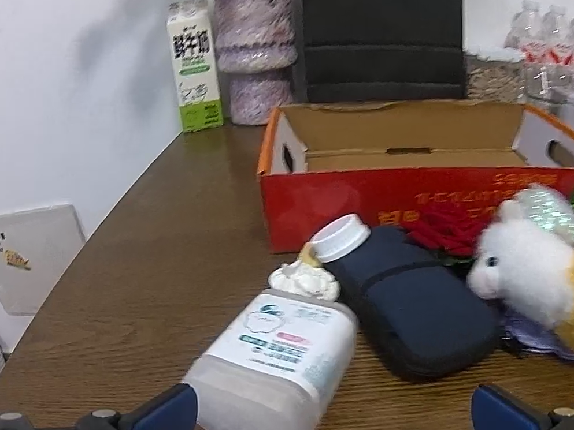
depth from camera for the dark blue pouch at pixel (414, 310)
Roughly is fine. 25 cm
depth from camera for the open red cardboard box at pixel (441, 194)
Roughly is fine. 33 cm
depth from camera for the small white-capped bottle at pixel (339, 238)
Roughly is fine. 30 cm
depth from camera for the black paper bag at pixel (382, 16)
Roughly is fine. 58 cm
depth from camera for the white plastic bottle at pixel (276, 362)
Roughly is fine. 20 cm
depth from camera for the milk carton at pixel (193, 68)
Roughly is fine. 63 cm
